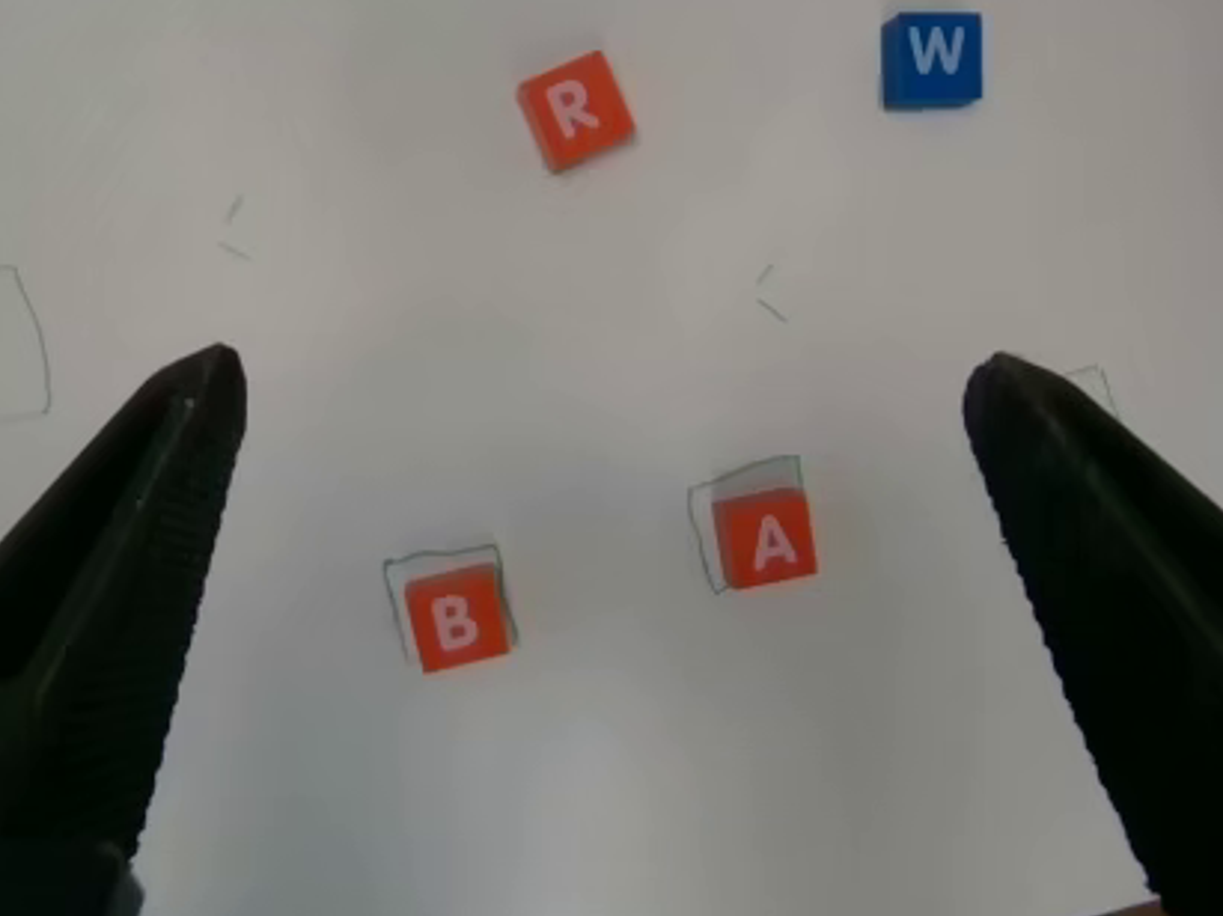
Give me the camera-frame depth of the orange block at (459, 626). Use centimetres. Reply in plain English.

The z-distance from the camera to the orange block at (459, 626) is 32.0 centimetres.

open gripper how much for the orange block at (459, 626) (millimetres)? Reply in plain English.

The estimated width of the orange block at (459, 626) is 31 millimetres.

